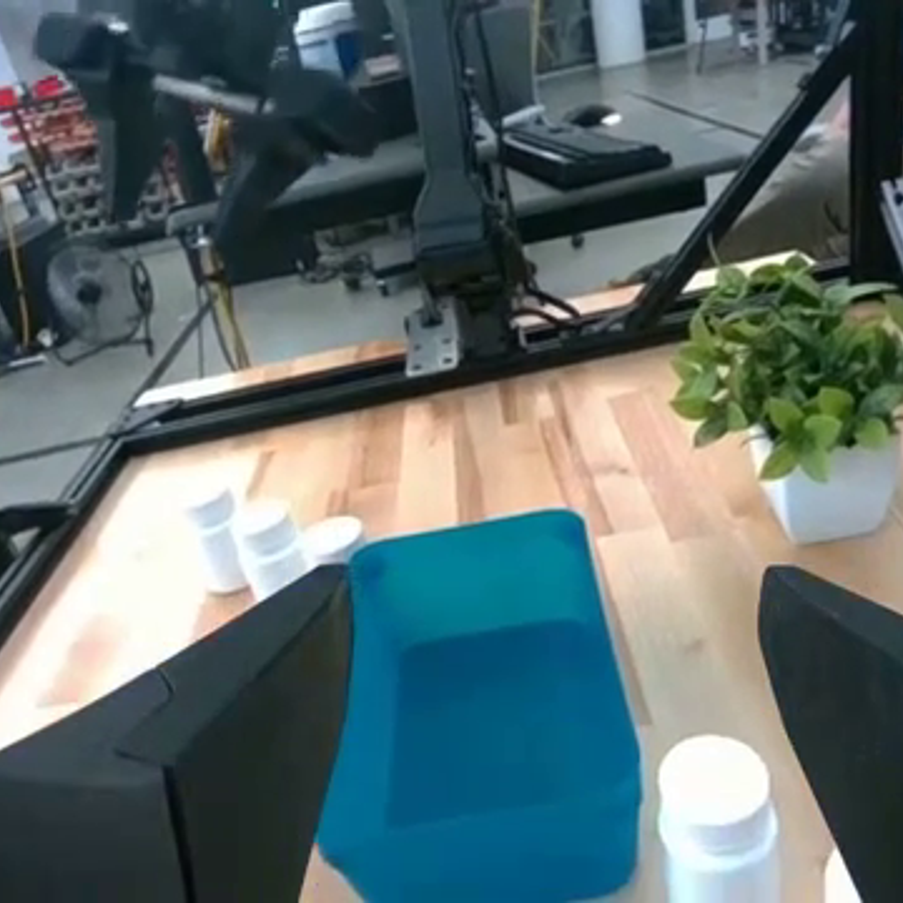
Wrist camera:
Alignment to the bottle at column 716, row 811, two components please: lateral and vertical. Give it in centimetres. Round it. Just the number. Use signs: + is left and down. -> (-6, +13)
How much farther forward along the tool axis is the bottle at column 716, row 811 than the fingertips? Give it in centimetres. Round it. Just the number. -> 11
